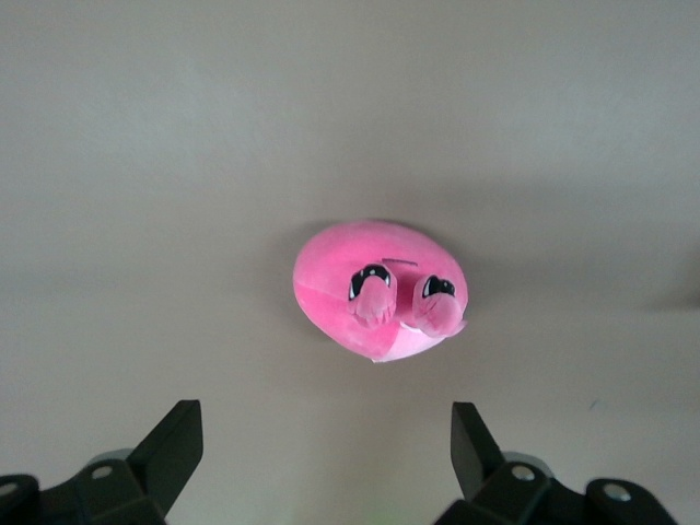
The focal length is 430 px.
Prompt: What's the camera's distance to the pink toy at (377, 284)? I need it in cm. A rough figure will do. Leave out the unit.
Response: 35

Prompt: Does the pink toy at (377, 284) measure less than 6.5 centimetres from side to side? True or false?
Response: false

